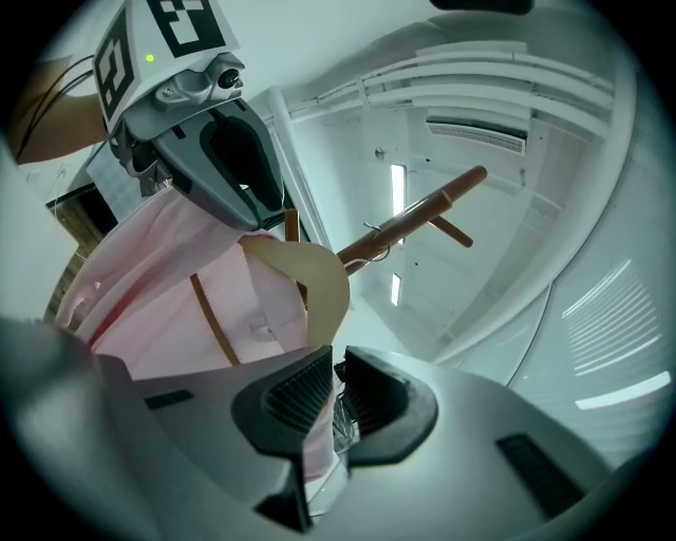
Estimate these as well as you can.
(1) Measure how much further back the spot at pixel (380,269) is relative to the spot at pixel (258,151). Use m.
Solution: 3.22 m
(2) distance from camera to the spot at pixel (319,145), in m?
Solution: 1.67 m
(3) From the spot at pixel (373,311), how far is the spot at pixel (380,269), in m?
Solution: 0.99 m
